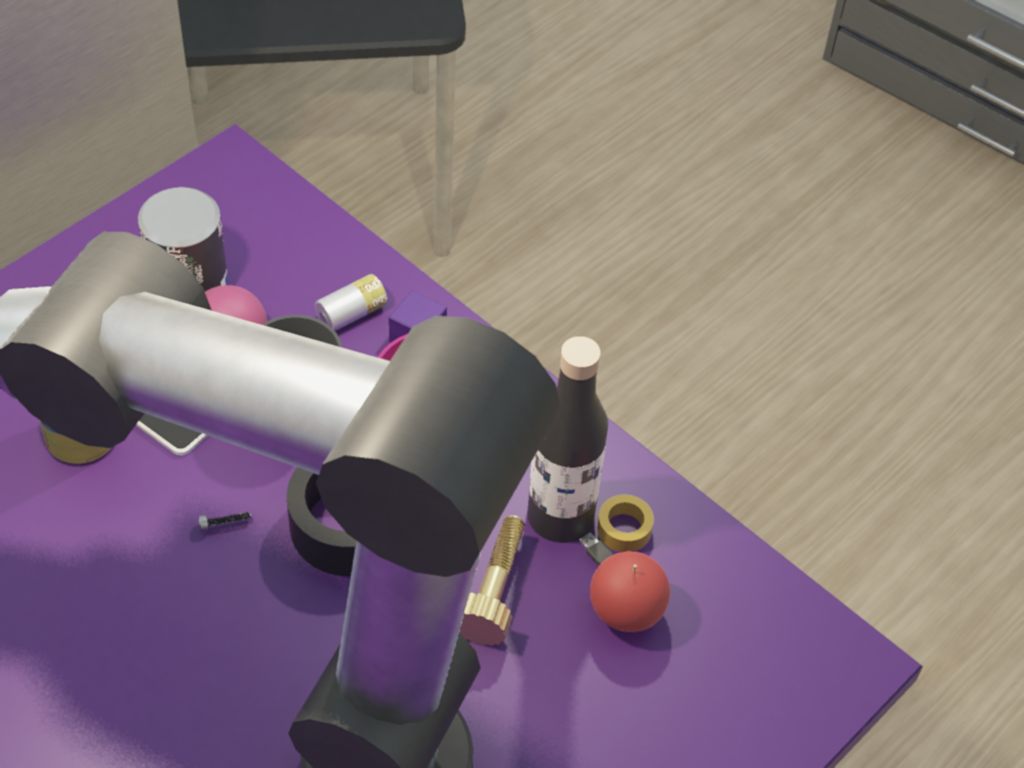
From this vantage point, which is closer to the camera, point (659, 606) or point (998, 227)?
point (659, 606)

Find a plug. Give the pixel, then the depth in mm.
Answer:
(596,549), 1527 mm

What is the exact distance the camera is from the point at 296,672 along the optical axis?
1450 mm

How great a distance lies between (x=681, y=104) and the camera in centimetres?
307.1

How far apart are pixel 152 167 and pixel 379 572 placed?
3.181 feet

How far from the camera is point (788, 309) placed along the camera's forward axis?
279.4cm

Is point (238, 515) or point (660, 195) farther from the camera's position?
point (660, 195)

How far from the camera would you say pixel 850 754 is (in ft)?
7.632

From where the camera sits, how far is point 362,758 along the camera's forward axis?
4.133 ft

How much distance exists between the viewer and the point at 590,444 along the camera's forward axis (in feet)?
4.692

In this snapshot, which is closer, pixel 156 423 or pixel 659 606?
pixel 659 606

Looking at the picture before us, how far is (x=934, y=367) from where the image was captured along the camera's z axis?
8.975 ft

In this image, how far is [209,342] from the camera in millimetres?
1106

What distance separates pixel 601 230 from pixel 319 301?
1281 millimetres

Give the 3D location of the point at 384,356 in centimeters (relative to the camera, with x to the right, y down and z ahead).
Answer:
(-11.6, -2.5, 160.0)

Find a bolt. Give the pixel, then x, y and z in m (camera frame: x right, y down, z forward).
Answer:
[220, 520], at (-0.253, 0.118, 1.525)

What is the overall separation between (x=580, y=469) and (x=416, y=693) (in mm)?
305

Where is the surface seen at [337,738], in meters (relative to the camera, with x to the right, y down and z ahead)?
(-0.124, 0.253, 1.253)

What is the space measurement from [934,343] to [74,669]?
1699 mm
